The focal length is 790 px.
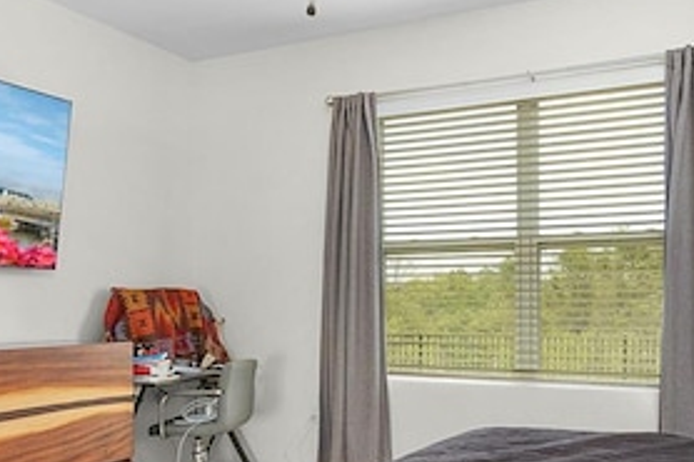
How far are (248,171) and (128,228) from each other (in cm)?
81

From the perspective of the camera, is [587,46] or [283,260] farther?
[283,260]

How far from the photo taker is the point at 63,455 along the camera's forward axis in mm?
3630

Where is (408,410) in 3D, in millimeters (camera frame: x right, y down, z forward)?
(350, 1025, 4391)

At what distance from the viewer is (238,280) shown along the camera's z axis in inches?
198

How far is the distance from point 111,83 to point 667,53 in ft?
10.0

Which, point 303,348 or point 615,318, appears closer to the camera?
point 615,318

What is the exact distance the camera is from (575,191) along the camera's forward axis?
4.13m

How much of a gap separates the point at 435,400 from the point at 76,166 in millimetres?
2387

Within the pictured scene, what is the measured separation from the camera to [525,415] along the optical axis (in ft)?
13.2

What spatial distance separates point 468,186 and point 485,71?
61 centimetres

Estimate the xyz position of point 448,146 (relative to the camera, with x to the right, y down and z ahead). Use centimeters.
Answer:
(57, -46, 453)

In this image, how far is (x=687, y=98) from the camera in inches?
147

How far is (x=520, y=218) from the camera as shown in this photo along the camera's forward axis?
168 inches

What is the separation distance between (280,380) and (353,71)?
6.20 ft

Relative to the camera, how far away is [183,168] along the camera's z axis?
531 cm

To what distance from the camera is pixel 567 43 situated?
4157 millimetres

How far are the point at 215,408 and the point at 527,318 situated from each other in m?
1.81

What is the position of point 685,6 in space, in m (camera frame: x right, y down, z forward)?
(1.62, -1.05, 3.88)

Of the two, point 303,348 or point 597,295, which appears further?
point 303,348

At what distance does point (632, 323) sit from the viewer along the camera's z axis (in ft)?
12.7
